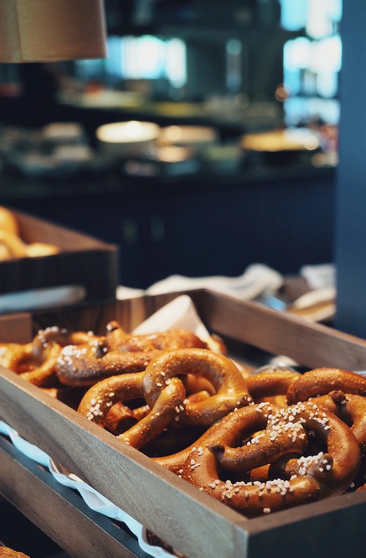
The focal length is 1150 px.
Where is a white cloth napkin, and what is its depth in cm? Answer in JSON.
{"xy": [218, 283], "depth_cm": 130.3}
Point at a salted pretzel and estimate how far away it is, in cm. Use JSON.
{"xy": [268, 448], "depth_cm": 79.0}
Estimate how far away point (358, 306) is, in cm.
107.4
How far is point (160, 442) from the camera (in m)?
0.847
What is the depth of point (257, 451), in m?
0.790
